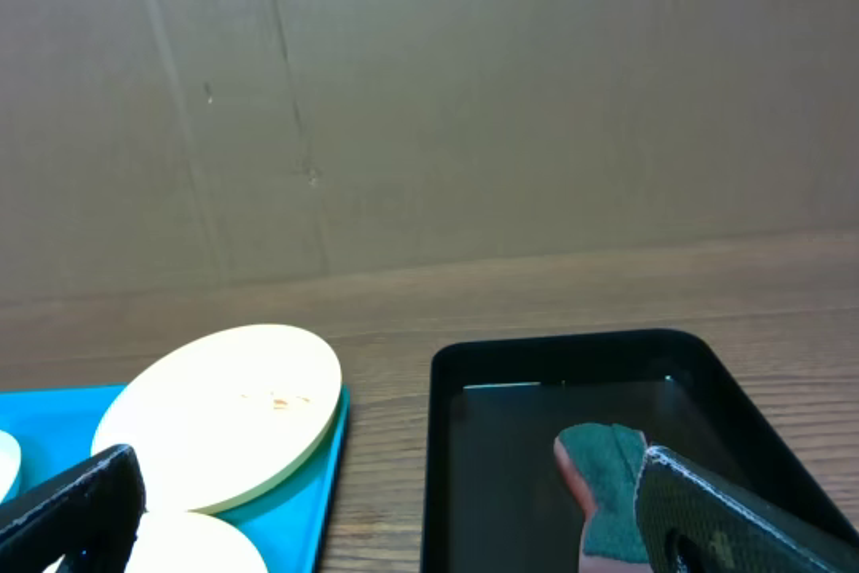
Q: Could you estimate how far the narrow black tray @ (640, 379) is from the fingertips of the gripper?
(A) 13.3 in
(B) 23.9 in
A: (A) 13.3 in
